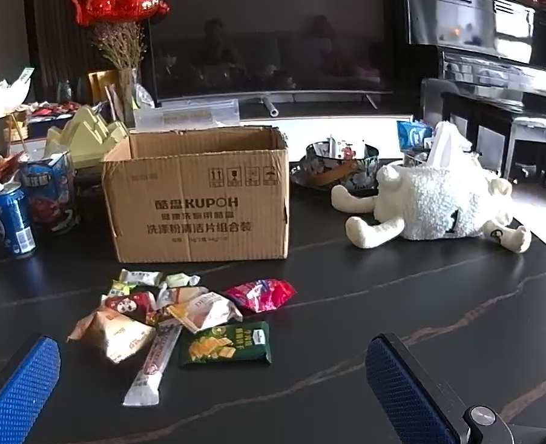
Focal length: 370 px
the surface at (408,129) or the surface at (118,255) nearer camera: the surface at (118,255)
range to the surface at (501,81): 1.5 m
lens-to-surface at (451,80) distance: 1.5 m
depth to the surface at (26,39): 3.0 m
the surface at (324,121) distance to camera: 1.6 m
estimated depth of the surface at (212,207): 0.5 m
